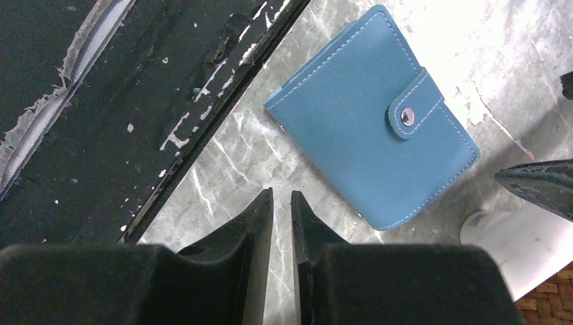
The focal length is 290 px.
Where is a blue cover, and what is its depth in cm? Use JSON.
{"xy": [390, 164], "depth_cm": 15.9}
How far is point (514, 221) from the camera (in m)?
0.163
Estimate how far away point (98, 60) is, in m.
0.149
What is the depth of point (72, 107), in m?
0.152
